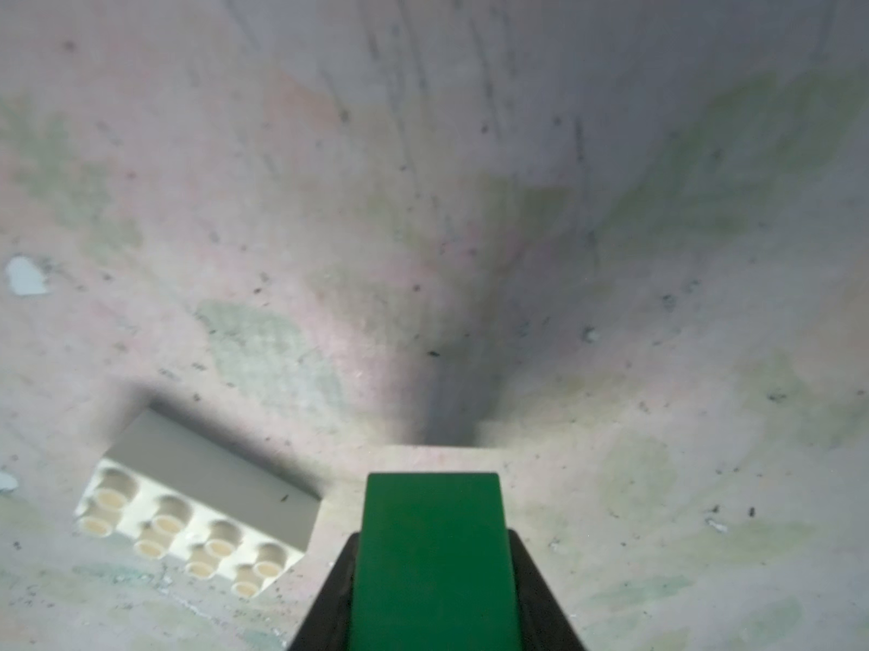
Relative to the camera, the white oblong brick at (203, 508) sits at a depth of 10.8 cm.
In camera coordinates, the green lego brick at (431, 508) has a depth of 8.0 cm.
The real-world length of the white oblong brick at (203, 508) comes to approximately 6.4 cm.
